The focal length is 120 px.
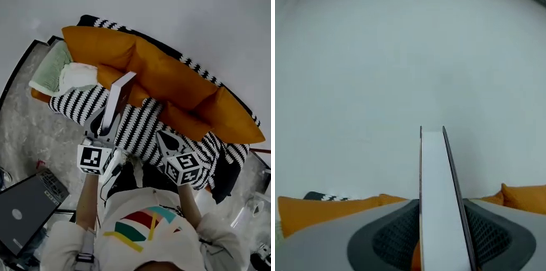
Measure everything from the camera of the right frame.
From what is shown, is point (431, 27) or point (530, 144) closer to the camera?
point (530, 144)

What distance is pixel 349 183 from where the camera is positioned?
0.624 meters

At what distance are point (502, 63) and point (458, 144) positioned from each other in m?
0.618

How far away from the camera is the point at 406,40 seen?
2.147 feet

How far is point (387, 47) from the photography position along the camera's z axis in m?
0.659

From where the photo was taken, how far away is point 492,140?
576 mm

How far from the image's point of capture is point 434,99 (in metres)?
0.621

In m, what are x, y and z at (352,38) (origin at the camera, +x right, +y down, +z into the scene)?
(-0.389, -0.598, 0.677)

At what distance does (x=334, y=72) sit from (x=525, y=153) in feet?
4.035

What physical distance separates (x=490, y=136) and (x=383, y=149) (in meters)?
0.559

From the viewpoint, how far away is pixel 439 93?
2.034 feet

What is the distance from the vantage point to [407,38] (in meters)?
0.655

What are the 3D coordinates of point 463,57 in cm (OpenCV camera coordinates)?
(28.9, -46.4, 62.5)

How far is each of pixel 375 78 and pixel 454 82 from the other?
42.0 cm

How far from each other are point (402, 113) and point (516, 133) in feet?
2.158

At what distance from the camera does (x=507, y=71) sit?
0.598 meters

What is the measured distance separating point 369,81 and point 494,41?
839mm

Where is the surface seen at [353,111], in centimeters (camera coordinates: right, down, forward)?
(-29.3, -12.3, 64.7)

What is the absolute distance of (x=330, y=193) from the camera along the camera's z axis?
2.055ft
